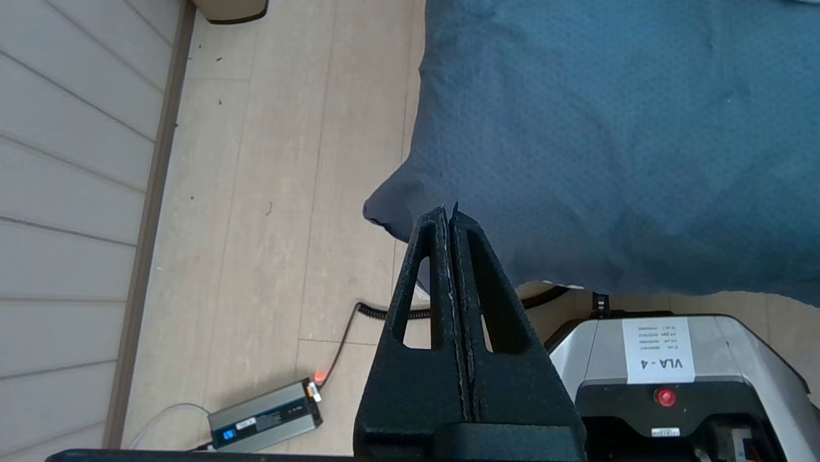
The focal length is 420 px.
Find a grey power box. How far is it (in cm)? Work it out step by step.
Location: (277, 416)
Endpoints: (212, 440), (319, 400)
Size in the image = sqrt((319 - 212)^2 + (440 - 400)^2) = 114 px
Real size ≈ 23.8 cm
Distance = focal length * real size / size in the image = 420 * 23.8 / 114 = 87.7 cm
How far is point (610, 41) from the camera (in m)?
0.367
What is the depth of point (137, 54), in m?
0.878
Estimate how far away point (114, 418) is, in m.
0.867
